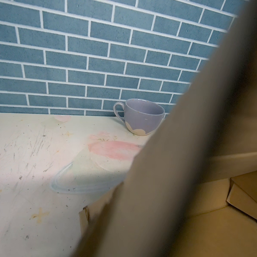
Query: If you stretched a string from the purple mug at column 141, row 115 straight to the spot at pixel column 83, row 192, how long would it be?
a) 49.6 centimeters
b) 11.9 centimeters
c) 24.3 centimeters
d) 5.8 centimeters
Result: c)
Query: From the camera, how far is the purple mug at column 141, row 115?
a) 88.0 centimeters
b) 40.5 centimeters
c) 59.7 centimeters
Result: b)
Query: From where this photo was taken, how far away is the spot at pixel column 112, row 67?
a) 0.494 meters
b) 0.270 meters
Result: a)
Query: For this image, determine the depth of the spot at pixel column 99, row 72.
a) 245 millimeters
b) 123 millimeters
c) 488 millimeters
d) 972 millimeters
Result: c)
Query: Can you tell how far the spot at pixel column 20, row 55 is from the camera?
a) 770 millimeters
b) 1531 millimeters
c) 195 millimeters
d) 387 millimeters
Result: d)
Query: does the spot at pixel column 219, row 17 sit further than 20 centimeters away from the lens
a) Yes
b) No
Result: a)
